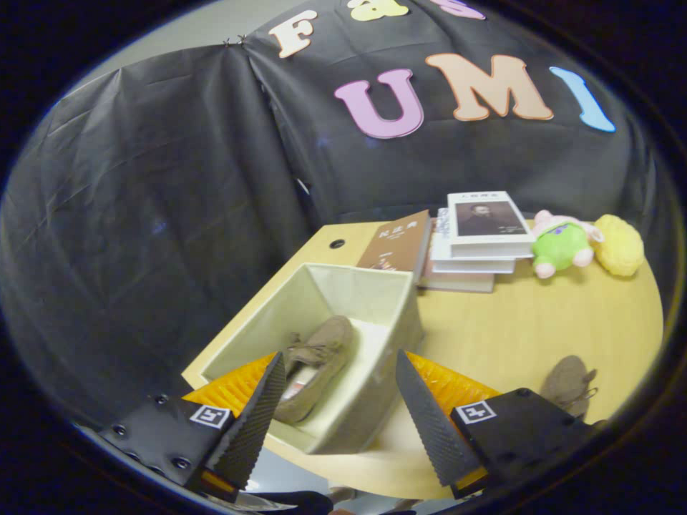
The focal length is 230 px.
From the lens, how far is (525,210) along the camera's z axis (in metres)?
0.629

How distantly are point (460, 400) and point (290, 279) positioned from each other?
328 mm

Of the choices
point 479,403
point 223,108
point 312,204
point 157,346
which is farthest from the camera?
point 312,204

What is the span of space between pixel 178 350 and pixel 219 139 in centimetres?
89.5

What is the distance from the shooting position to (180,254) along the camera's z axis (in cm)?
64.6

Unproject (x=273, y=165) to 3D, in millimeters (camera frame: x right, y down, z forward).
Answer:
(-289, -438, 872)

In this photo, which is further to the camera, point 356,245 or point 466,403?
point 356,245

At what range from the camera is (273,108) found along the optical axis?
81.1cm

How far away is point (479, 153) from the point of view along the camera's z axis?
2.041 ft

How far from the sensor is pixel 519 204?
0.635 meters

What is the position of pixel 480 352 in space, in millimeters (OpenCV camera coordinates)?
(223, 175, 304)

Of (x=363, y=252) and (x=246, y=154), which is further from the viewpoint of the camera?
(x=246, y=154)

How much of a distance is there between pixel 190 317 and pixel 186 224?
36.2 cm

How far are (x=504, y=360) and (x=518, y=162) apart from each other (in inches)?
27.28

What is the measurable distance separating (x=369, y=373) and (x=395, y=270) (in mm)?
292

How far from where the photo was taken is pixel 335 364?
32.6 cm

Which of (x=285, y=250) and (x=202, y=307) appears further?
(x=285, y=250)

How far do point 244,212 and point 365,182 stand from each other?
1.644ft

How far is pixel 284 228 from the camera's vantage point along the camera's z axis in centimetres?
95.9

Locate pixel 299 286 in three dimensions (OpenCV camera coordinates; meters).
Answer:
(-0.074, 0.056, 0.388)

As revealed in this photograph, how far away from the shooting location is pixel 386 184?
884mm

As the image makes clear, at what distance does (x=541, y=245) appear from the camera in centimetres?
34.7

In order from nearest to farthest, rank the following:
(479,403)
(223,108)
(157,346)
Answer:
1. (479,403)
2. (157,346)
3. (223,108)
